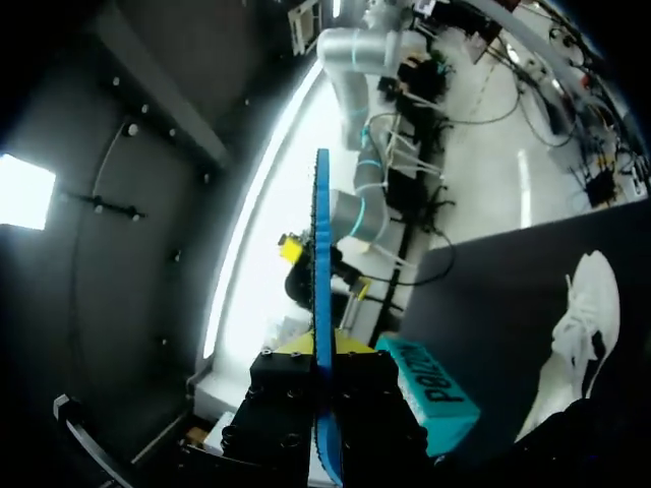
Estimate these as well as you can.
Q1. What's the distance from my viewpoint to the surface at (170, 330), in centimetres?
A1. Looks like 267.5 centimetres.

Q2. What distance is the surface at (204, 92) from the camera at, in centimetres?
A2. 186.4 centimetres from the camera.

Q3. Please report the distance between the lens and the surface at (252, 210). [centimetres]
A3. Maybe 321.9 centimetres.

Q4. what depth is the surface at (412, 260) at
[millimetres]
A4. I'd estimate 2848 millimetres.

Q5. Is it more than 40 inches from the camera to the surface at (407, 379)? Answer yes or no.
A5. no

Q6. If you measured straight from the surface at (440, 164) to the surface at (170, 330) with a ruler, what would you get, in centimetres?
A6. 492.3 centimetres or so.

